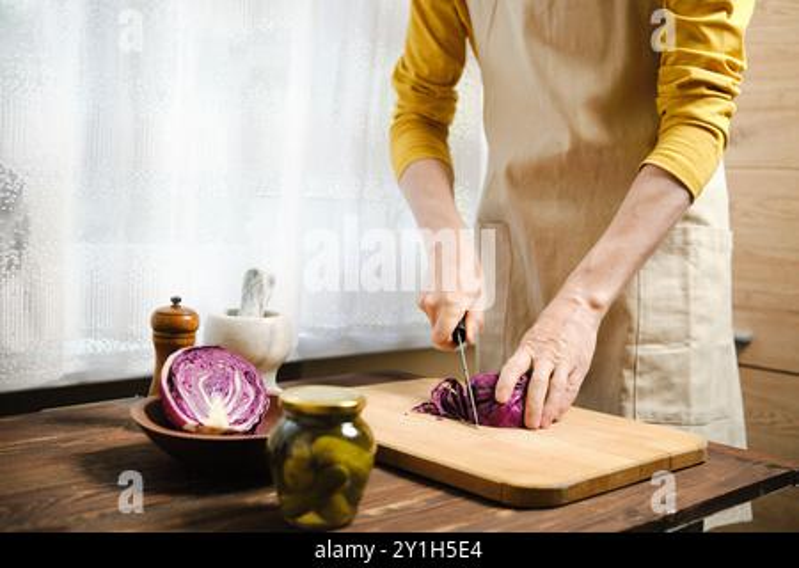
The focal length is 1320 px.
Prompt: Let's figure out how wide the glass jar of pickles is. Reply in plain English.
Response: To fit around the glass jar of pickles, the fingers should spread 0.11 m.

Prompt: Let's figure out how wide the wooden pepper grinder is. Reply in plain English.
Response: To fit around the wooden pepper grinder, the fingers should spread 0.07 m.

Prompt: In this picture, how far from the camera is the glass jar of pickles? Reply in plain English.
Response: The glass jar of pickles is at a depth of 1.39 m.

Prompt: What's your best estimate of how long the red cabbage half located at column 483, row 400 is? Reply in plain English.
Response: The span of the red cabbage half located at column 483, row 400 along its longest direction is 0.15 m.

Prompt: Can u tell how long the jar lid located at column 322, row 400 is
Reply in plain English.
Response: The object referred to as the jar lid located at column 322, row 400 is roughly 0.09 m long.

